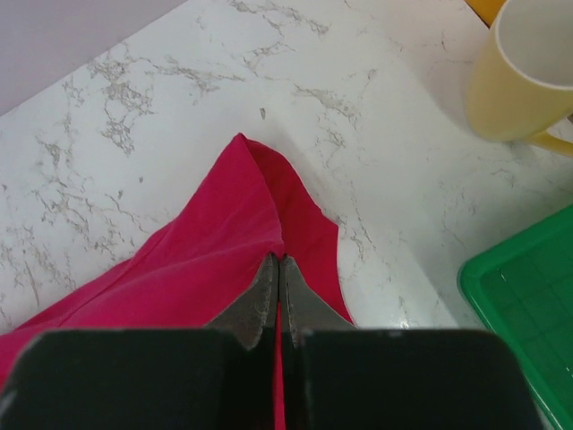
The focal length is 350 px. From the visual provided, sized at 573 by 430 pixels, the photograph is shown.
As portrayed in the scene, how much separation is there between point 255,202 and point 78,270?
0.654ft

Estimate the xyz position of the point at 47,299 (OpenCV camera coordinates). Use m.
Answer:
(-0.240, 0.085, 0.350)

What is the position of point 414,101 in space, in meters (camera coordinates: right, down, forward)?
(0.120, -0.106, 0.323)

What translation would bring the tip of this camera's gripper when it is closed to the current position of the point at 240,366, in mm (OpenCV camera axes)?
(-4, -1, -102)

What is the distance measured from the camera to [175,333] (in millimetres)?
34

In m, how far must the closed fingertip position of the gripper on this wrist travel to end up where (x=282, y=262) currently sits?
0.014

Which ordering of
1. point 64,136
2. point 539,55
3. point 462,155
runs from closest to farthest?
point 539,55
point 462,155
point 64,136

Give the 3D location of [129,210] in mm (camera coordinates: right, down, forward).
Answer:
(-158, -6, 354)

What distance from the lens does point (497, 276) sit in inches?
10.97

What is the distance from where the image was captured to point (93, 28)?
37.5cm

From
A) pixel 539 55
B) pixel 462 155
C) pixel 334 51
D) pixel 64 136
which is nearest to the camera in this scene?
pixel 539 55

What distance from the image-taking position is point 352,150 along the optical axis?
324 millimetres

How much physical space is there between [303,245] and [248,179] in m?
0.077

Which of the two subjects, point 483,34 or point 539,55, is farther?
point 483,34

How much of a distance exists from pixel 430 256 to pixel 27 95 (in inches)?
18.59

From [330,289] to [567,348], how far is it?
18.1cm

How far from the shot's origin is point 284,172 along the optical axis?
32.3 cm

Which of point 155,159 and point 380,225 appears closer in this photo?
point 380,225

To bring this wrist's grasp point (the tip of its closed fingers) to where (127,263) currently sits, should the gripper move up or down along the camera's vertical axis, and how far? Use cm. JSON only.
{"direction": "down", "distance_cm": 2.6}

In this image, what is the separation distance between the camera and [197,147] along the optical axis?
355 mm

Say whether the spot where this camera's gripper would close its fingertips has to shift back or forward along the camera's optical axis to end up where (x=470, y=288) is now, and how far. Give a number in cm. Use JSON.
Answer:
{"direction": "forward", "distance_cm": 7.6}

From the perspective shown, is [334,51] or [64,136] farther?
[64,136]

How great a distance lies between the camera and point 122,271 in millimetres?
328

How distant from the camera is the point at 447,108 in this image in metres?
0.316

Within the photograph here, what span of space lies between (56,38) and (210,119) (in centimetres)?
18.8

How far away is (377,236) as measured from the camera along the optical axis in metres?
0.304

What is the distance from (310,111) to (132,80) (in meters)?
0.207
